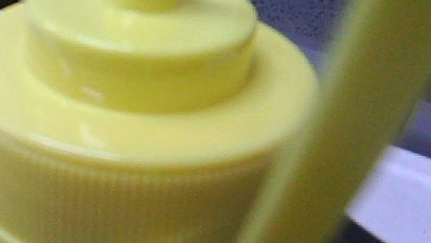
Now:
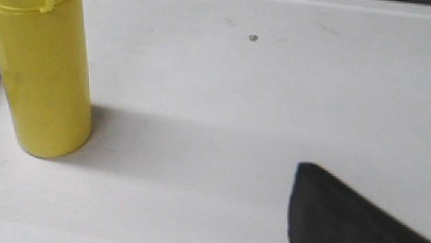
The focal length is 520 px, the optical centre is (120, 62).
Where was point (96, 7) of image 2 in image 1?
hidden
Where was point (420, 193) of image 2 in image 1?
out of view
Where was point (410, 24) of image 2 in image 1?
out of view
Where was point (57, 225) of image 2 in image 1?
out of view
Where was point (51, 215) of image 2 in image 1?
out of view
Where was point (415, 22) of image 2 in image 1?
out of view
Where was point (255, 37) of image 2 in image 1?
out of view
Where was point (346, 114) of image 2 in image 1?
out of view
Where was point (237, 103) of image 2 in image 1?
out of view
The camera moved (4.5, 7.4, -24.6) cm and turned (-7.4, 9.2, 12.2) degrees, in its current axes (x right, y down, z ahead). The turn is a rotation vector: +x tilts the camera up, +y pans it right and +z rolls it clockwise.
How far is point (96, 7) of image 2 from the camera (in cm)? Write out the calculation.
Match in image 1: hidden, so can't triangulate
Estimated depth: about 54.9 cm
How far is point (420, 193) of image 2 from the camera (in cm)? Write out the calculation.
Match in image 1: out of view, so can't triangulate
Estimated depth: about 37.7 cm
